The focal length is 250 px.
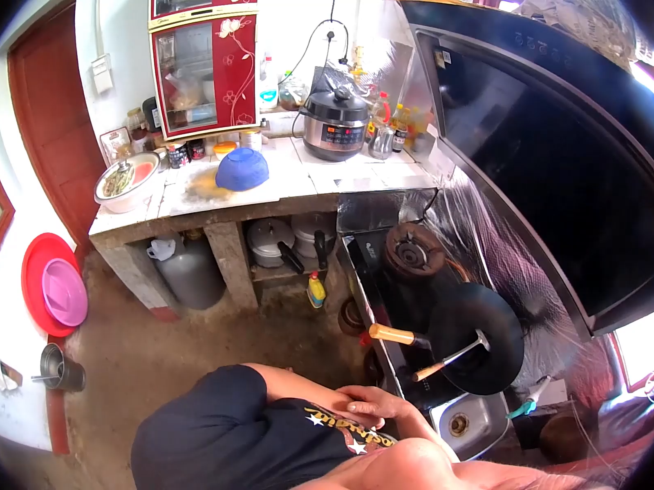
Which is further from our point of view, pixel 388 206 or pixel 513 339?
pixel 388 206

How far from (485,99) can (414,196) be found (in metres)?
0.655

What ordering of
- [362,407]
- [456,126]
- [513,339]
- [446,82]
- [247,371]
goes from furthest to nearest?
1. [456,126]
2. [446,82]
3. [513,339]
4. [362,407]
5. [247,371]

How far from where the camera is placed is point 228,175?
2.759ft

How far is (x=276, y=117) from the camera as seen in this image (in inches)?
44.05

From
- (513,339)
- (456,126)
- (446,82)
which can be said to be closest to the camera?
(513,339)

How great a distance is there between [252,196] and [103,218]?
2.218 feet

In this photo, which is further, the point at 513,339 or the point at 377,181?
the point at 377,181

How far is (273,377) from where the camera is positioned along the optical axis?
36.1cm

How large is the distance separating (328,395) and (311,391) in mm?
38

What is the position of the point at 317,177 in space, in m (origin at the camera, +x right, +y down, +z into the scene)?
(-0.039, -0.273, 0.997)

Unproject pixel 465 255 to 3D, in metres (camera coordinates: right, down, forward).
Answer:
(0.614, 0.048, 0.989)

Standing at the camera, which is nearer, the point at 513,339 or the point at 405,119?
the point at 513,339

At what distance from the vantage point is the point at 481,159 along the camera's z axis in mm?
1056

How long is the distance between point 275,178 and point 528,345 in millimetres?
1182

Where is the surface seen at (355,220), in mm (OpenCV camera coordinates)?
(123, -106, 1086)

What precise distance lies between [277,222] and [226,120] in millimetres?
577

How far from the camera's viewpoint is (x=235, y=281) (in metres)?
1.225

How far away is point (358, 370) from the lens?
1368 millimetres

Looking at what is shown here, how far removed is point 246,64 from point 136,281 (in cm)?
108.5

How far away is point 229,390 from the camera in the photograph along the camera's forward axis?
25.8cm

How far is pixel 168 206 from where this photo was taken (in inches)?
30.68

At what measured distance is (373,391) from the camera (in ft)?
1.350
